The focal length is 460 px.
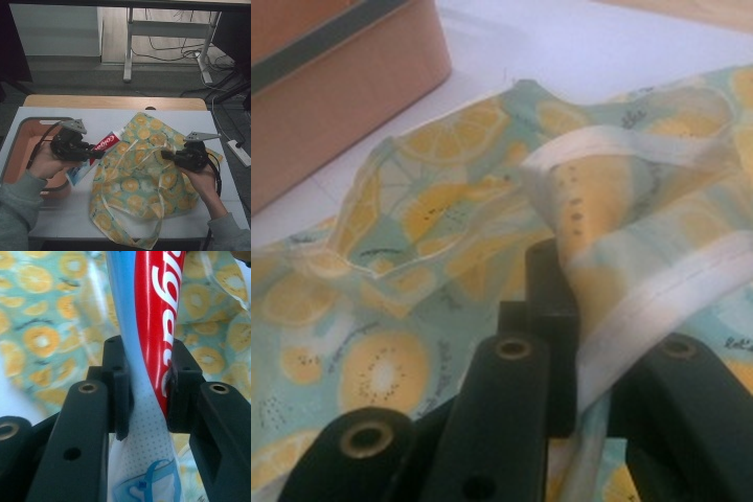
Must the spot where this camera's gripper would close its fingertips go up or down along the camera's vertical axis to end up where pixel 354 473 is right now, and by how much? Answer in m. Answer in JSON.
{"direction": "down", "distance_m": 0.019}

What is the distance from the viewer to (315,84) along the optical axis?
311 millimetres

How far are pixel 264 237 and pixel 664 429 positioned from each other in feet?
1.012

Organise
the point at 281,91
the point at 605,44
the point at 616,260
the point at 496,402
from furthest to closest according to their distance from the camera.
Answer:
the point at 605,44, the point at 281,91, the point at 616,260, the point at 496,402

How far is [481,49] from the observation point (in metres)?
0.398

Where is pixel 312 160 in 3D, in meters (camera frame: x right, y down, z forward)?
(-0.136, -0.066, 0.336)

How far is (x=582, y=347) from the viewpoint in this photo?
0.078 metres

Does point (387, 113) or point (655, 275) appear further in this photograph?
point (387, 113)

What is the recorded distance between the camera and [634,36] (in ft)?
1.167

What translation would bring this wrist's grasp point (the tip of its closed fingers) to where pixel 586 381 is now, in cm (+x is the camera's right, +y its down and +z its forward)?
(0.0, 1.6, -3.4)

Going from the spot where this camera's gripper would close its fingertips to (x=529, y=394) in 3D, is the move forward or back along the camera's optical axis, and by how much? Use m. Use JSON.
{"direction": "back", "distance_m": 0.050}

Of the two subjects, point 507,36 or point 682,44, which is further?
point 507,36

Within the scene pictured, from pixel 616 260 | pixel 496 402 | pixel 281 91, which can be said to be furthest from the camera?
pixel 281 91

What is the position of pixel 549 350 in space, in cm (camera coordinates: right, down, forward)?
(0.8, 1.6, 7.2)

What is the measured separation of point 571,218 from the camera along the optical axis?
0.304 feet

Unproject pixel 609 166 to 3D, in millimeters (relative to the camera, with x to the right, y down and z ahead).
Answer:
(25, -20, 105)

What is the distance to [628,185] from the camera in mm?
100

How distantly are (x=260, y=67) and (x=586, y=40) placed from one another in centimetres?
24.0

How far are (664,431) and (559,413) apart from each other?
0.85 inches

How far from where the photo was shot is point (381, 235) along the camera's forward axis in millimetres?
219

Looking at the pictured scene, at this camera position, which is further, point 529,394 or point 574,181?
point 574,181

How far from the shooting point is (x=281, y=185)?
329 millimetres

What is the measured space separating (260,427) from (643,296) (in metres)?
0.176

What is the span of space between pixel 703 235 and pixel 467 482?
6.0 cm

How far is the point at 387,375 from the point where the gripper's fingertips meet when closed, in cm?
10.5

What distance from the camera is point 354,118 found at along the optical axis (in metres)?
0.342
